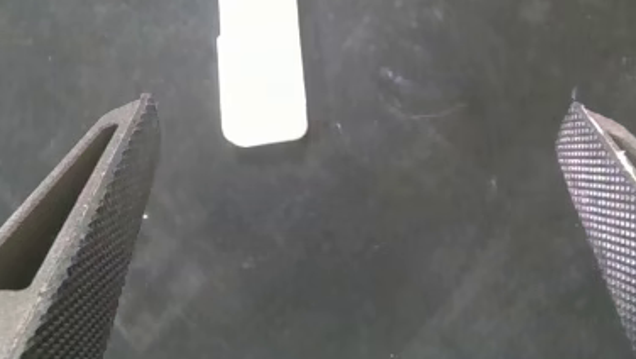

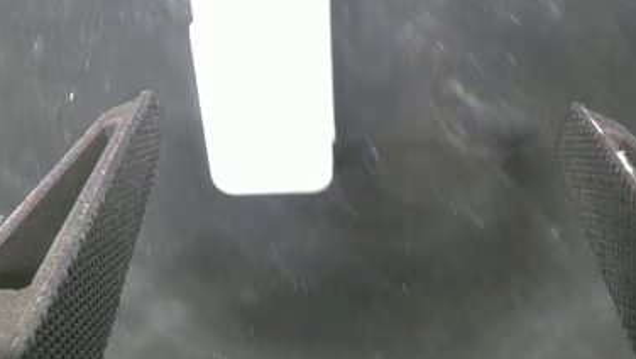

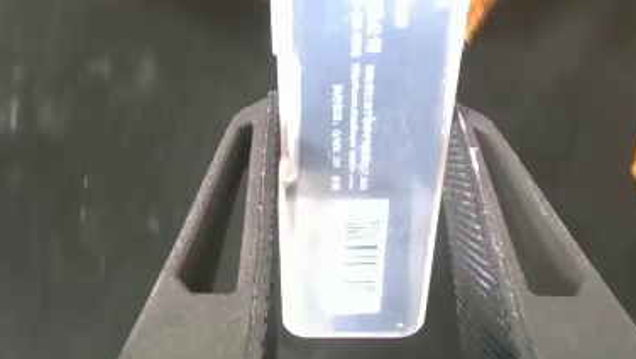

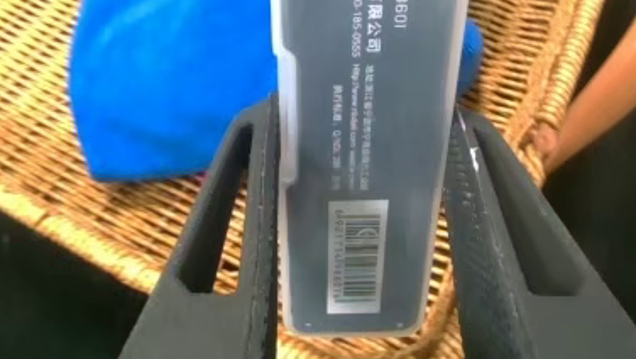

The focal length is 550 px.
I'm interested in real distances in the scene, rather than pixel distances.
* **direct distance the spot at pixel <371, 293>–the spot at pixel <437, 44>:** 6.1 cm
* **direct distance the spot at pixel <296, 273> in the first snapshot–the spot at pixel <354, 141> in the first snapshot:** 6.2 cm
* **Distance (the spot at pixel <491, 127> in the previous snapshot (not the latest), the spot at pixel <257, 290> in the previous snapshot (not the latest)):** 6.0 cm
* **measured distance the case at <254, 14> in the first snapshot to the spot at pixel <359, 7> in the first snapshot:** 4.9 cm
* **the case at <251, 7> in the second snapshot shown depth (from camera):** 14.1 cm
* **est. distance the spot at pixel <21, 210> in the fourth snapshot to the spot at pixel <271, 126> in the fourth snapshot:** 12.2 cm
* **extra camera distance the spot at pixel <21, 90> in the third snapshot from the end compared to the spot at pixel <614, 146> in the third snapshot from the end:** 5.3 cm
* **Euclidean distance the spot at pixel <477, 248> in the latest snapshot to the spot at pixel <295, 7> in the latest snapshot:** 5.3 cm
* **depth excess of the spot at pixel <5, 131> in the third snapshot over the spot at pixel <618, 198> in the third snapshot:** 4.3 cm
